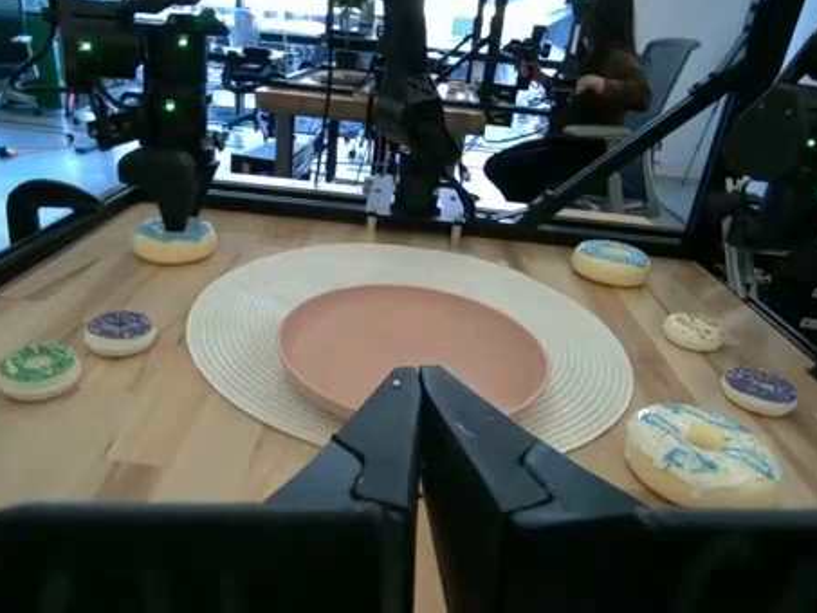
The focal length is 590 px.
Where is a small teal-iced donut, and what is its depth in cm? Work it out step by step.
Location: (610, 262)
Edge pixels: (574, 252), (648, 273)
Size in the image = sqrt((648 - 574)^2 + (273 - 252)^2) = 77 px
Real size: about 8.1 cm
Depth = focal length * real size / size in the image = 590 * 8.1 / 77 = 62.1 cm
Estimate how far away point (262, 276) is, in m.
0.575
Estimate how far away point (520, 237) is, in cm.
75.6
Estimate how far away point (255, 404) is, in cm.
38.4
